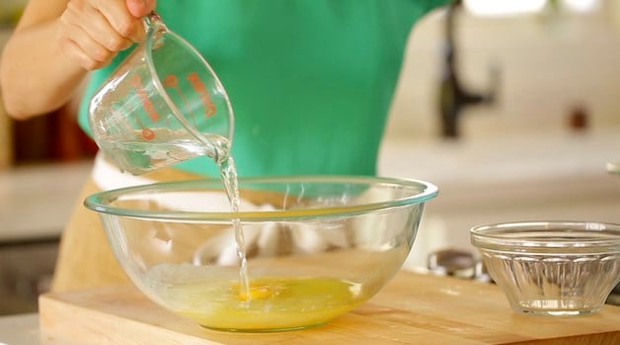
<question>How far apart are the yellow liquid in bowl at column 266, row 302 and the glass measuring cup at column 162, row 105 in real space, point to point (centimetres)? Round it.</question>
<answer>17 centimetres.</answer>
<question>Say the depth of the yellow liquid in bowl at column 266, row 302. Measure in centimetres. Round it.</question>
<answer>130 centimetres.</answer>
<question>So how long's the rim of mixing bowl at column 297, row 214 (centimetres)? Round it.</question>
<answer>25 centimetres.</answer>
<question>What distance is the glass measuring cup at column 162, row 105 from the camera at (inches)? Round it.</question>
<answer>53 inches.</answer>
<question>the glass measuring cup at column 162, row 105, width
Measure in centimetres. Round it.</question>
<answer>10 centimetres.</answer>
